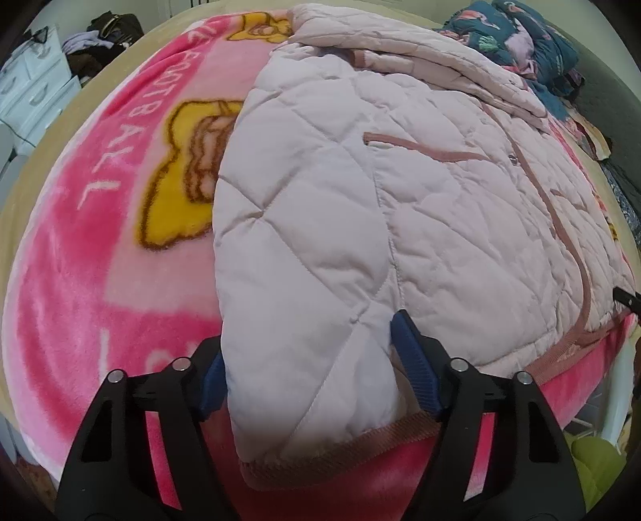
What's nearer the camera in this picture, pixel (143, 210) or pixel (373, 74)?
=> Pixel (143, 210) is nearer the lens.
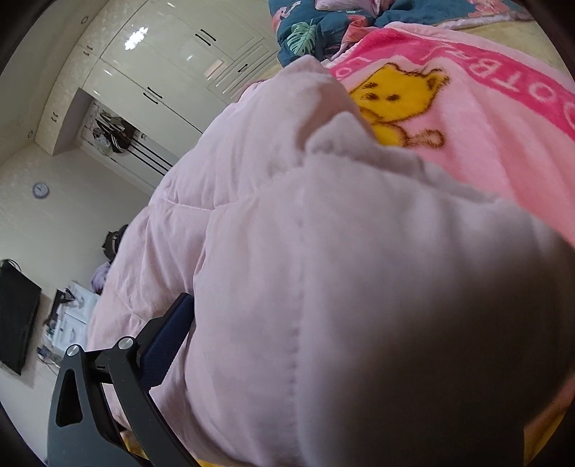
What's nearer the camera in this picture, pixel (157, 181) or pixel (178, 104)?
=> Pixel (178, 104) is nearer the lens.
